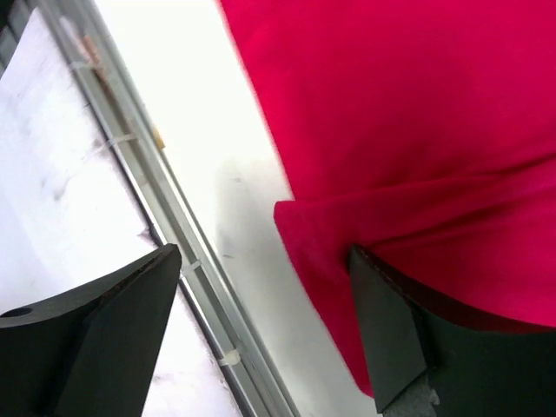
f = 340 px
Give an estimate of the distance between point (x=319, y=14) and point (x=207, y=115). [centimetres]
around 7.4 cm
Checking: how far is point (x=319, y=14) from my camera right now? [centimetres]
around 13.0 cm
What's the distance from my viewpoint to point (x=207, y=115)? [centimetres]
around 17.5 cm
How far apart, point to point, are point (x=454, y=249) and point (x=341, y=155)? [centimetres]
around 5.8 cm
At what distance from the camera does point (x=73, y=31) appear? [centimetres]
around 20.8 cm
